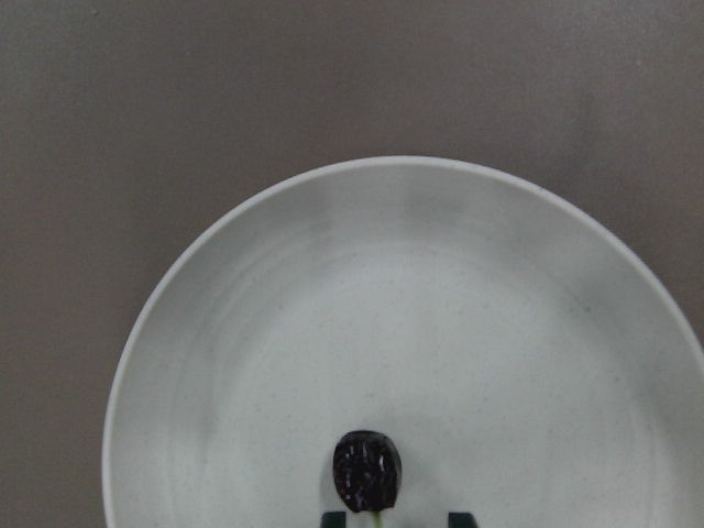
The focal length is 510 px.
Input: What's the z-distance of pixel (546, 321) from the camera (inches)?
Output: 7.0in
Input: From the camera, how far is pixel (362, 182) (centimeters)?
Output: 17.2cm
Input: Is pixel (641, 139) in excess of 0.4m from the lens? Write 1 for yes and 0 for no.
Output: 0
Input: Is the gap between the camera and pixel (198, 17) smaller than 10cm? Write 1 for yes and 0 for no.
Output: 0
